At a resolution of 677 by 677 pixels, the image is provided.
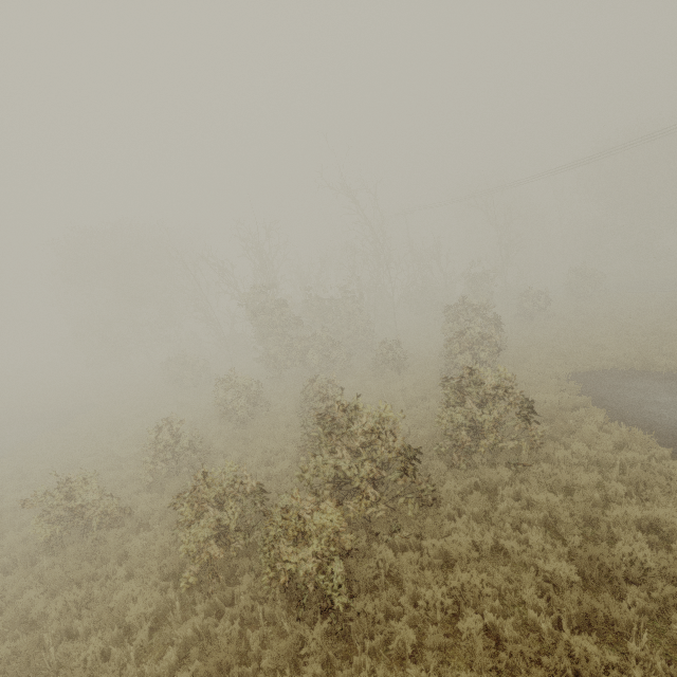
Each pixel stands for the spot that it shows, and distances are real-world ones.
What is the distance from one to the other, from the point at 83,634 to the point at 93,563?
1.93 m

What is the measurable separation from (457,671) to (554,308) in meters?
28.4

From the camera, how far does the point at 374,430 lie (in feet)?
23.4

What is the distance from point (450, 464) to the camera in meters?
9.90

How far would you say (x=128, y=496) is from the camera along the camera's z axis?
11.6 m

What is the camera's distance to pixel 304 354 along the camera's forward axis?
71.1 feet

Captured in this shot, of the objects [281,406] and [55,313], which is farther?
[55,313]

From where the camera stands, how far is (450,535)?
696 centimetres

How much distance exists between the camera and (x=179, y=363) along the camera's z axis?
78.9 ft

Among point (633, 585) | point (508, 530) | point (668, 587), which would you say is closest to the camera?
point (668, 587)

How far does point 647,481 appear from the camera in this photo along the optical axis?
7.55m

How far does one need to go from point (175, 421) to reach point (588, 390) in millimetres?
15969

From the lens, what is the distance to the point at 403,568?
666 cm

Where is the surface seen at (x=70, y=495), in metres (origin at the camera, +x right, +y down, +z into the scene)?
(-7.43, 4.35, 9.38)

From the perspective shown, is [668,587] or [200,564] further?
[200,564]

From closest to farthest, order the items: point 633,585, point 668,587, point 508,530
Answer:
point 668,587 → point 633,585 → point 508,530

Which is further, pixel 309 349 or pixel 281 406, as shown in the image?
pixel 309 349
